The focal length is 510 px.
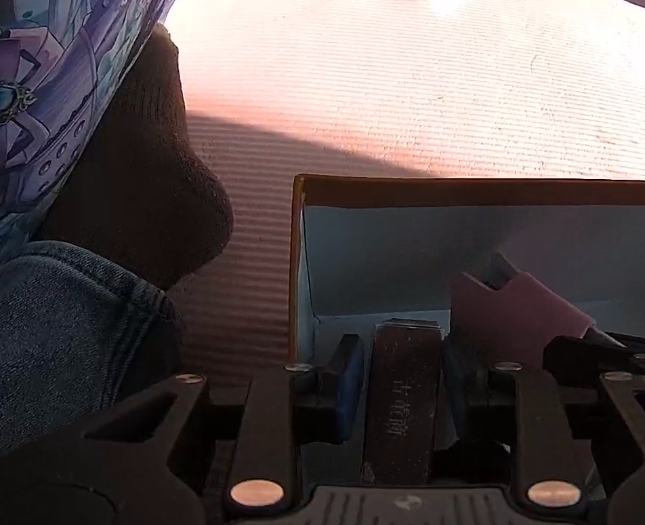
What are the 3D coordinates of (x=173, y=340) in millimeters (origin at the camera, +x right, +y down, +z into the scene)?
(-72, 37, 238)

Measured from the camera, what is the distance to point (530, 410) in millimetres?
80

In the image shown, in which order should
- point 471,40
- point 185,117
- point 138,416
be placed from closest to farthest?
point 138,416
point 185,117
point 471,40

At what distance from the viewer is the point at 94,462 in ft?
0.23

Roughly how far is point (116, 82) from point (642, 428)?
0.28 m

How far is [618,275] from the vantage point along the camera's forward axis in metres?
0.25

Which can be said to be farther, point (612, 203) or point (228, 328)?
point (228, 328)

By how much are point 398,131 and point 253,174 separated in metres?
0.11

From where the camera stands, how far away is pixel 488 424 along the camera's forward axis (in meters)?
0.10

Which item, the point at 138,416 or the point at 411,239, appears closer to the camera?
the point at 138,416

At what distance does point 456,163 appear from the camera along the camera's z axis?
13.55 inches

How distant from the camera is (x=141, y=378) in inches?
8.69

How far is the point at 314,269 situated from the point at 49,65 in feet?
0.47

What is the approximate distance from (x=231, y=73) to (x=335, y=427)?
36.1 cm

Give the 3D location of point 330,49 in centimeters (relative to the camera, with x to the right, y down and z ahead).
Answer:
(0.3, -18.4, 41.8)

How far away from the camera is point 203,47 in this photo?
0.42m

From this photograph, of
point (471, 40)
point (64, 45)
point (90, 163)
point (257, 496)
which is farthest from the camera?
point (471, 40)

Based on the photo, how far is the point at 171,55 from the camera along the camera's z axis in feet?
1.07

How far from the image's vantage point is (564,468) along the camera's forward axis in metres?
0.06

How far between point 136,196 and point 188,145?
0.06 m

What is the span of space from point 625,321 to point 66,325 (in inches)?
11.80

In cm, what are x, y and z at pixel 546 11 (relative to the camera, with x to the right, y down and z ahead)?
(23.6, -27.6, 47.2)

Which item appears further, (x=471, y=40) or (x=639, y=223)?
(x=471, y=40)
